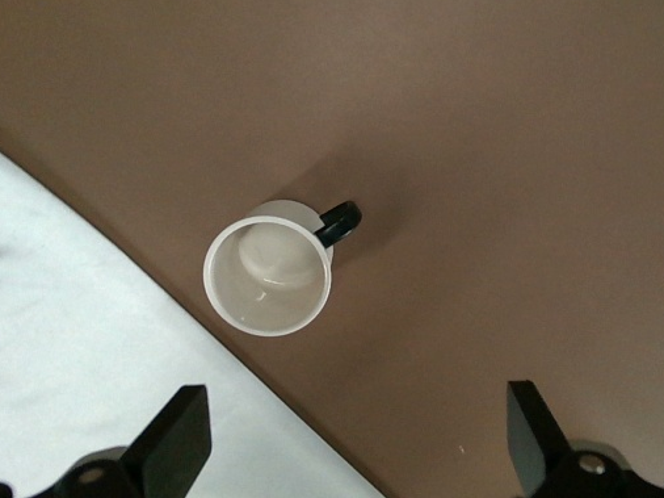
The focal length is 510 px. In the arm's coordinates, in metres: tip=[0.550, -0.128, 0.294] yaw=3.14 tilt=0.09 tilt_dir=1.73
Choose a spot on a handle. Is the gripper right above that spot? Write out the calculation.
Handle: pixel (341, 220)
Spot straight below the gripper: (372, 205)
Gap right in the image ~ -0.024 m
Gap up in the image ~ -0.001 m
Image right, in the arm's axes = (cos(yaw), sin(yaw)) = (cos(3.14), sin(3.14)) = (-1.000, 0.002)
Image up, in the arm's axes = (-sin(yaw), cos(yaw)) = (-0.002, -1.000)
Move = gap right * image right + gap up * image up = -0.024 * (-1.000, 0.002) + (-0.001) * (-0.002, -1.000) = (0.024, 0.001) m
Goal = tip + move = (0.550, -0.128) + (0.024, 0.001) = (0.574, -0.127) m
Length of the move = sqrt(0.024**2 + 0.001**2) = 0.024 m
Lined up (within 0.02 m)? 0.024 >= 0.02, so no
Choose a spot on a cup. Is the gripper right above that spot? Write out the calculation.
Cup: pixel (268, 263)
Spot straight below the gripper: (372, 205)
Gap right in the image ~ -0.097 m
Gap up in the image ~ -0.053 m
Image right, in the arm's axes = (cos(yaw), sin(yaw)) = (cos(3.14), sin(3.14)) = (-1.000, 0.002)
Image up, in the arm's axes = (-sin(yaw), cos(yaw)) = (-0.002, -1.000)
Move = gap right * image right + gap up * image up = -0.097 * (-1.000, 0.002) + (-0.053) * (-0.002, -1.000) = (0.097, 0.053) m
Goal = tip + move = (0.550, -0.128) + (0.097, 0.053) = (0.647, -0.075) m
Length of the move = sqrt(0.097**2 + 0.053**2) = 0.111 m
Lined up (within 0.02 m)? 0.111 >= 0.02, so no
